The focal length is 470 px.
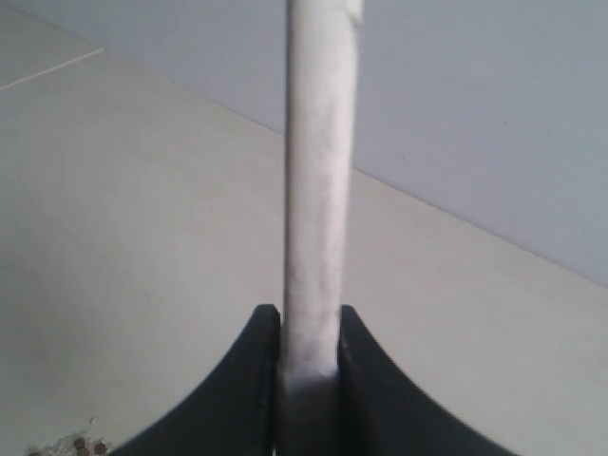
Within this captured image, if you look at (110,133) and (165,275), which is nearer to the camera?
(165,275)

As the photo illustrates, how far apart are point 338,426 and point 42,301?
1.377 feet

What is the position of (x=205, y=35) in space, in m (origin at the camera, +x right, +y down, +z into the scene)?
(-0.126, -0.226, 0.612)

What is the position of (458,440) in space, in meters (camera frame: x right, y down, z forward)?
(0.021, 0.031, 0.064)

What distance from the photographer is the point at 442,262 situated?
0.454 meters

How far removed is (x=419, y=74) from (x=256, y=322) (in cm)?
38.3

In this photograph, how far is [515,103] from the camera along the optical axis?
39.1cm

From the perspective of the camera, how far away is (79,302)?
0.430 m

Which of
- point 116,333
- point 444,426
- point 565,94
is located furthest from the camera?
point 116,333

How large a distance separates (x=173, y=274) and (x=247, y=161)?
0.600 feet

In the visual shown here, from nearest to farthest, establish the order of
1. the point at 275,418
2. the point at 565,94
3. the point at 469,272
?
the point at 275,418, the point at 565,94, the point at 469,272

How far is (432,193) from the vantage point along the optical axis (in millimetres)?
503

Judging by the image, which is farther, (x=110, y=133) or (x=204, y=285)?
(x=110, y=133)

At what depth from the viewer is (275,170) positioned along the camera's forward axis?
0.563 m

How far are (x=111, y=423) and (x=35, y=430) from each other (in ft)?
0.182

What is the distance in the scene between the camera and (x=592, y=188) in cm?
38.8

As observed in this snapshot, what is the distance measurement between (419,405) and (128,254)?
441 millimetres

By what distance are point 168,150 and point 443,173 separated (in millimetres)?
337

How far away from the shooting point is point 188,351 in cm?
39.0

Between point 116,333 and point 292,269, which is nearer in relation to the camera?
point 292,269

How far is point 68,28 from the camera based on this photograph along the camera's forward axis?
85.0cm

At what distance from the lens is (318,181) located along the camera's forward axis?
0.249 feet

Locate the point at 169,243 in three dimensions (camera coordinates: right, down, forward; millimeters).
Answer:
(-136, 35, 480)
